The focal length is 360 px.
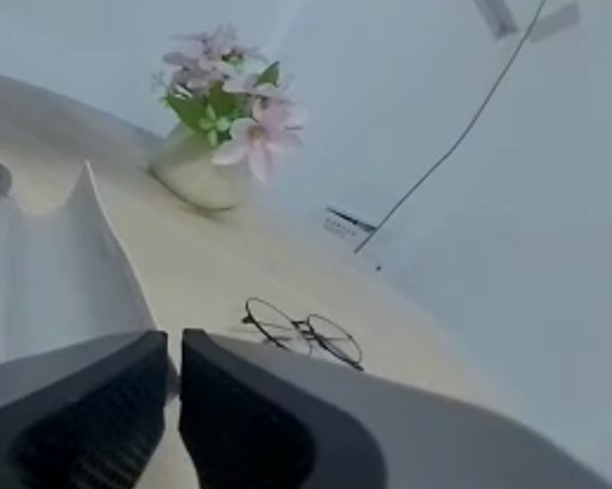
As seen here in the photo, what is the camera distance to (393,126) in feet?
3.339

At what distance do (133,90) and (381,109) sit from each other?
65.5 centimetres

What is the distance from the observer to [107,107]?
583mm

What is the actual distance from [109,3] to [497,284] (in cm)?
122.8

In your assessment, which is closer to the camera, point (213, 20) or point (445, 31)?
point (213, 20)

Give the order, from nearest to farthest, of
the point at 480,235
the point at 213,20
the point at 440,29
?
the point at 213,20 < the point at 440,29 < the point at 480,235

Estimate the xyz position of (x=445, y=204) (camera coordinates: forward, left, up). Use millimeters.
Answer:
(1204, -457, 118)

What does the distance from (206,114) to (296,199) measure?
64.2cm

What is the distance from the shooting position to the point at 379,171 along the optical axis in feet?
3.577

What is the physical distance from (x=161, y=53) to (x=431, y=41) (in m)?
0.751

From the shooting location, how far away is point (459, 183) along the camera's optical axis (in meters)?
1.182

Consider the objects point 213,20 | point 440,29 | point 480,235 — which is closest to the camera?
point 213,20

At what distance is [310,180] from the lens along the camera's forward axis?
0.950 m

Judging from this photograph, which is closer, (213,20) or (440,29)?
(213,20)

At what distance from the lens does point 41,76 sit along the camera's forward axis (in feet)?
1.529

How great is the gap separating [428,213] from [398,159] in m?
0.232

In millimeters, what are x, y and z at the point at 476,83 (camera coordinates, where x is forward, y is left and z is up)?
(1143, -598, 500)

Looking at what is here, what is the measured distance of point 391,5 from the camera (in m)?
0.781

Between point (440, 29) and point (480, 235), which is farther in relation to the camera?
point (480, 235)

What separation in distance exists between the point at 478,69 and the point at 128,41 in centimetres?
109.9

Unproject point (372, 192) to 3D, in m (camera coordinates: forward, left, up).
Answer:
(1.128, -0.205, 0.154)

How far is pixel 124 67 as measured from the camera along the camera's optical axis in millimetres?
555

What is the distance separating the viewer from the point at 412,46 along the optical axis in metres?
0.895
